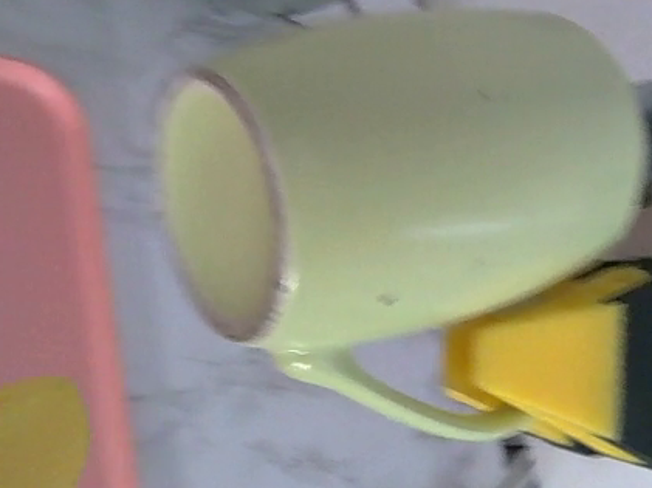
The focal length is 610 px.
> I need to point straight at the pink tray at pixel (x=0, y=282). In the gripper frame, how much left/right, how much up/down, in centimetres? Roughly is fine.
left 18, down 9
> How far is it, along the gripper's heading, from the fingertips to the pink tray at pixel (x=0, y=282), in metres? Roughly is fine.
0.16
